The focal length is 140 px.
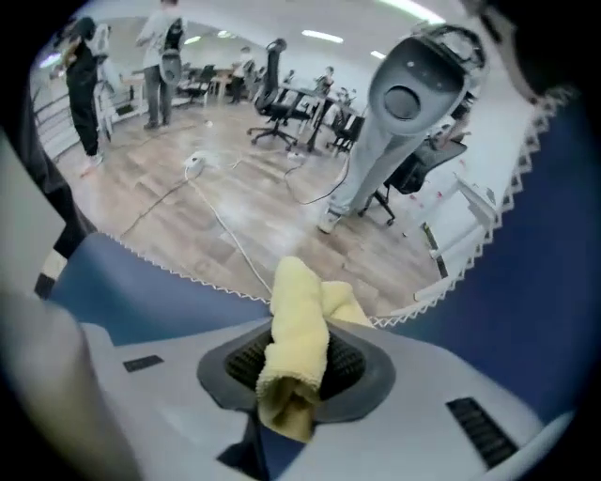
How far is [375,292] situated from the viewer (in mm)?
694

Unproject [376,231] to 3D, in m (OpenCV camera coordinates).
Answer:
(0.599, -0.108, 1.049)

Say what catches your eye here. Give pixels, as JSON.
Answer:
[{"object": "cloth", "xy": [301, 316]}]

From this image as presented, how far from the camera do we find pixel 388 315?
636 mm

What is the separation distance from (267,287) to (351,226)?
714mm

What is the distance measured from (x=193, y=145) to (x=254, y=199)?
0.96 meters

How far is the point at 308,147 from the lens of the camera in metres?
1.67

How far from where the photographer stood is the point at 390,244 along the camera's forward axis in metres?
1.01

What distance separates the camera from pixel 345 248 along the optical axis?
811 millimetres

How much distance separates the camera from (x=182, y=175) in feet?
2.34

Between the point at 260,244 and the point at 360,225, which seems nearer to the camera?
the point at 260,244

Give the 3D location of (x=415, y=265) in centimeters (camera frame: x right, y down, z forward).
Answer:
(96.2, 17.1, 99.4)

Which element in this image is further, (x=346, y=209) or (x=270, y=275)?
(x=346, y=209)

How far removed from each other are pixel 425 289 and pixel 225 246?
3.915 ft

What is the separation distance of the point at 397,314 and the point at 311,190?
3.258ft

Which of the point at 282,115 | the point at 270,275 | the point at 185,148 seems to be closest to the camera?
the point at 270,275

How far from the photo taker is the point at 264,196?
0.83 metres

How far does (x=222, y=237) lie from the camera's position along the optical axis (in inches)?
23.23
